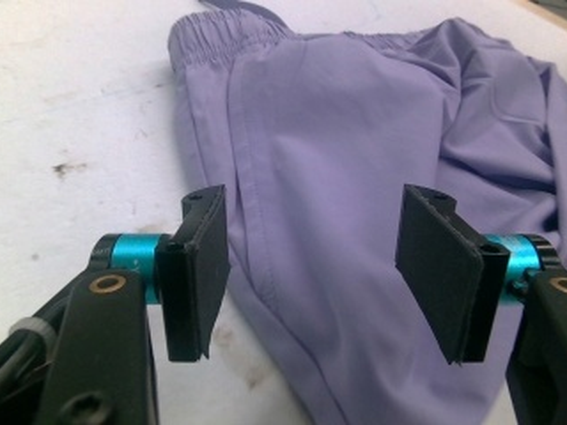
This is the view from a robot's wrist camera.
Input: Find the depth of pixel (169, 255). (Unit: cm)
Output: 7.3 centimetres
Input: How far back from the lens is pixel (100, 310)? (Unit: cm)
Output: 6.2 centimetres
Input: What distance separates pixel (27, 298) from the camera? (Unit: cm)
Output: 12.8 centimetres
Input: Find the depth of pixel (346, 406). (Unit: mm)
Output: 106 millimetres
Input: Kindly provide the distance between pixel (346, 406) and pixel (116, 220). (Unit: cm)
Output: 10.9 centimetres
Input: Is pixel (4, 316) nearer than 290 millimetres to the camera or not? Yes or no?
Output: yes
